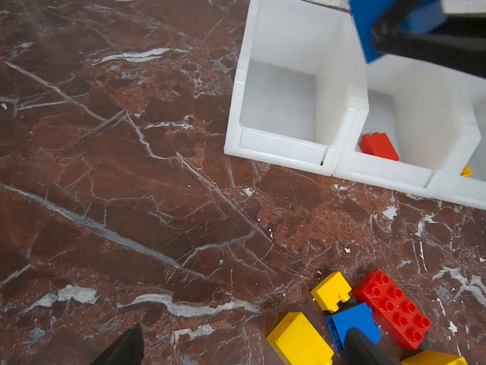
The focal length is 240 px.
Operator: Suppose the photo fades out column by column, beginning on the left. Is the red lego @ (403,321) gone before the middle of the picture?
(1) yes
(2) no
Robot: (2) no
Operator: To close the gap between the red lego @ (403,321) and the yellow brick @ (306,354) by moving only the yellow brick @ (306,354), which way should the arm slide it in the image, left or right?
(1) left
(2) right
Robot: (2) right
